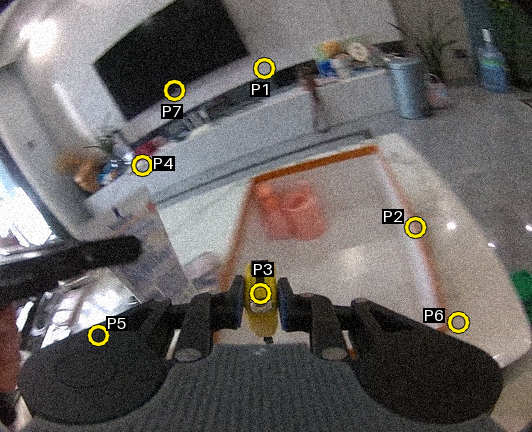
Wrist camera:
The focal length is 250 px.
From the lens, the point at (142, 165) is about 199.0cm away.
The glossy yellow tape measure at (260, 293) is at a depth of 11.1cm.
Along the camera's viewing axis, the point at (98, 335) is 5.6cm out.
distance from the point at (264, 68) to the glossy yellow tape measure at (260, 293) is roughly 195.8cm
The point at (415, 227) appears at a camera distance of 22.1cm.
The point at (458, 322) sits 21.8cm from the camera.
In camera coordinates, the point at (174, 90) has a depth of 168.7cm.
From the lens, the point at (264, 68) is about 163.8cm away.
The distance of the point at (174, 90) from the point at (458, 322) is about 211.3cm.
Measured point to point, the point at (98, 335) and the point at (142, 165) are 226.2cm apart.
